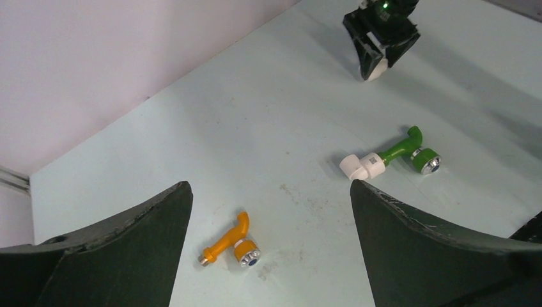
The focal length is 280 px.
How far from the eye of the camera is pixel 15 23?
496 millimetres

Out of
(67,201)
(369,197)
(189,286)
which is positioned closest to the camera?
(369,197)

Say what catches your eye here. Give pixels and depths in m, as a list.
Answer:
- small orange plastic tap (225, 241): 0.458 m

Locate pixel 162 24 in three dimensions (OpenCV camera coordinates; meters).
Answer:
(-0.255, -0.299, 0.630)

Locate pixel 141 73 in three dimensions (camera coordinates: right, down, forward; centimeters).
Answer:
(-32.7, -20.0, 67.9)

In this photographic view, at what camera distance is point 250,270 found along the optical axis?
1.465 feet

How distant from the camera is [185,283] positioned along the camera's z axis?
1.519 ft

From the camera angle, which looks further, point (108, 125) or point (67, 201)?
point (108, 125)

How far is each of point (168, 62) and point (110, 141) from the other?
0.245m

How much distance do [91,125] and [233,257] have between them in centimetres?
52.6

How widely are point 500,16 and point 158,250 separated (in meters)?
0.771

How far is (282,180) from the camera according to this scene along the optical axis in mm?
512

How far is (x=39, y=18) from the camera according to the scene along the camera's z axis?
0.509 metres

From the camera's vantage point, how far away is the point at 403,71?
1.848 ft

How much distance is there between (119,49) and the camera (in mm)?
616

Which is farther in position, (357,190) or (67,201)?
(67,201)

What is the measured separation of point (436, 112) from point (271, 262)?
0.397 meters

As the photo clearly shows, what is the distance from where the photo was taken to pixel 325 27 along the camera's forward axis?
27.15 inches
